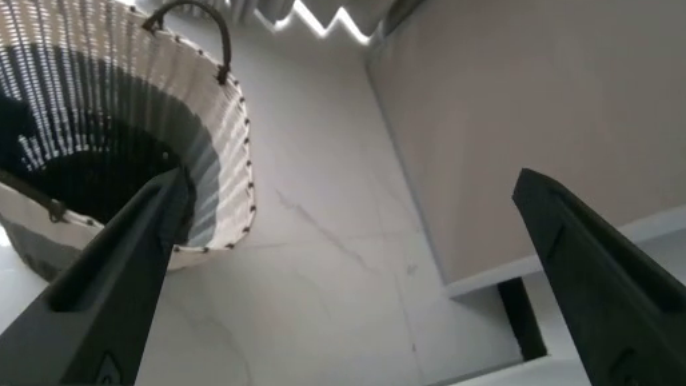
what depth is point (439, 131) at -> 1.256 m
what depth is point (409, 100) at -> 1.336 m
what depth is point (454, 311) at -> 1.242 m
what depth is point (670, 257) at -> 0.972 m
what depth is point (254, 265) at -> 1.020 m
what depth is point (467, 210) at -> 1.190 m
